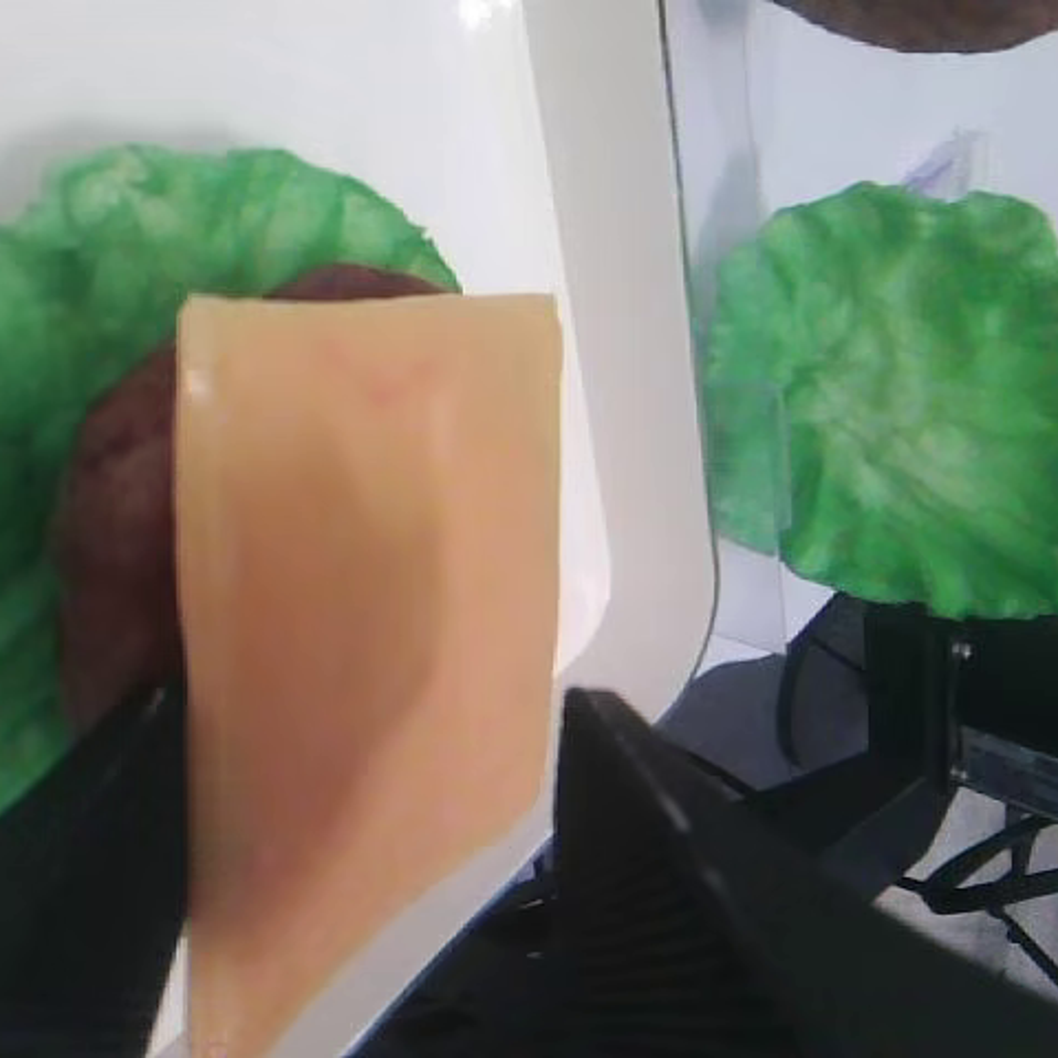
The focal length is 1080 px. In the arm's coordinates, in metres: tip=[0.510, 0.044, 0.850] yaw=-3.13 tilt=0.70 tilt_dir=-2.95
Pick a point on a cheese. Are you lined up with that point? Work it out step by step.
Cheese: at (369, 552)
Going straight down, the gripper lands at: (326, 699)
Error right in the image ≈ 0.008 m
Error up in the image ≈ 0.016 m
Image right, in the arm's axes = (cos(yaw), sin(yaw)) = (cos(-3.13), sin(-3.13)) = (-1.000, -0.012)
Image up, in the arm's axes = (-sin(yaw), cos(yaw)) = (0.012, -1.000)
Move = error right * image right + error up * image up = 0.008 * (-1.000, -0.012) + 0.016 * (0.012, -1.000) = (-0.008, -0.016) m
Target = tip + move = (0.510, 0.044) + (-0.008, -0.016) = (0.502, 0.028) m
Distance to move = sqrt((-0.008)^2 + (-0.016)^2) = 0.018 m
Lined up (within 0.02 m)? 0.018 < 0.02, so yes
